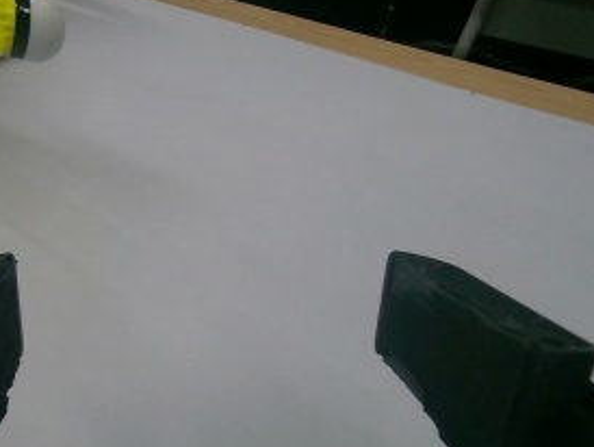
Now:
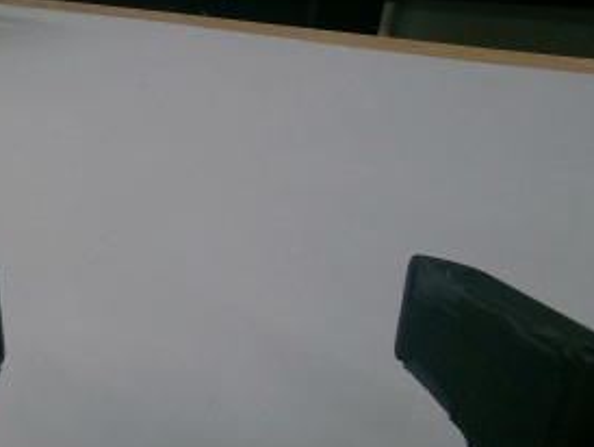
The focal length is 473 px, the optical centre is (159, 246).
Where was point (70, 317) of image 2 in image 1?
[164, 436]
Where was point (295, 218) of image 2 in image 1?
hidden
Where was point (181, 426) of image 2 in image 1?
out of view
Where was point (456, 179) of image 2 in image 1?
[591, 306]
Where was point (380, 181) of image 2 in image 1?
hidden
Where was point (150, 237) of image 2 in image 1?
[247, 339]
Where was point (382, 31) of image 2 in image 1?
[475, 16]
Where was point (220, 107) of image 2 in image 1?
[321, 162]
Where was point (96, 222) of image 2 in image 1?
[189, 308]
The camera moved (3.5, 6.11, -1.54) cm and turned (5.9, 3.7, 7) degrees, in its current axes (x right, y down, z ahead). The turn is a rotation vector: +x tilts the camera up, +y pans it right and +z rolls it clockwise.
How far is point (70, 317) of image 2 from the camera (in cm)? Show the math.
Match in image 1: (164, 436)
Lens distortion: small
Without the rotation = (164, 436) rotated by (-5.9, -3.7, -7) degrees = (160, 495)
Shift in y = 495 - 317 = 178 px
Pixels from centre = 495 - 246 = 249 px
Depth = (focal length * move down - pixels from centre * move ahead) / shift = (473 * 6.11 - 249 * (-1.54)) / 178 = (2890.03 - (-383.46)) / 178 = 3273.49 / 178 = 18.4 cm
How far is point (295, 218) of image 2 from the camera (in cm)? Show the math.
Match in image 1: hidden, so can't triangulate
Depth: about 22.3 cm
